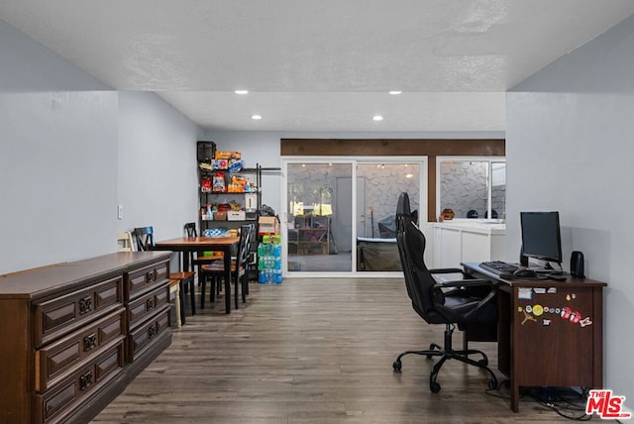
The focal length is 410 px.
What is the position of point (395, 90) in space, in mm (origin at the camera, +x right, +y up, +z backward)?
(693, 1068, -3568)

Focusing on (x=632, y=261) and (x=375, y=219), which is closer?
(x=632, y=261)

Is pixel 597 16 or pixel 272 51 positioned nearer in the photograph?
pixel 597 16

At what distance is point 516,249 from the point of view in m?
3.44

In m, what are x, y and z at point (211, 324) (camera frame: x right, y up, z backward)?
(-1.11, -1.18, -4.26)

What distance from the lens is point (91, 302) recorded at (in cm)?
238

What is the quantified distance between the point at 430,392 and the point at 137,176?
358 centimetres

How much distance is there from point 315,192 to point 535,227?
4.66m

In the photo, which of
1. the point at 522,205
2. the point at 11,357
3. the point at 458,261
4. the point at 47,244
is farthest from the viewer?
the point at 458,261

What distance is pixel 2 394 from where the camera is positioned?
191cm

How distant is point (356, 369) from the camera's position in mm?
3100

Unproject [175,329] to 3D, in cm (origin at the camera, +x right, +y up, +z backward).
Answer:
(-142, -118, -409)

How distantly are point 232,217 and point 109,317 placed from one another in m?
4.27

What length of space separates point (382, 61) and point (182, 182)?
3.97 meters

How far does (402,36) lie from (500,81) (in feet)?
4.30

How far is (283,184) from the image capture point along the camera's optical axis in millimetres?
7133

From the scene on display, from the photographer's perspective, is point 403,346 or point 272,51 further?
point 403,346

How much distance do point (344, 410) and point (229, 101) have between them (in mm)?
3991

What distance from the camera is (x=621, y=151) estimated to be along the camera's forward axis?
234 centimetres

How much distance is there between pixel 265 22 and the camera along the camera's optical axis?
232 centimetres

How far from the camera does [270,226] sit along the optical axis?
657 cm

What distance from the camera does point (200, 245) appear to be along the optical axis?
461cm

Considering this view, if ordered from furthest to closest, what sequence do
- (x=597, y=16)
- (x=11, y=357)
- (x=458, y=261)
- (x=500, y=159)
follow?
(x=500, y=159) → (x=458, y=261) → (x=597, y=16) → (x=11, y=357)
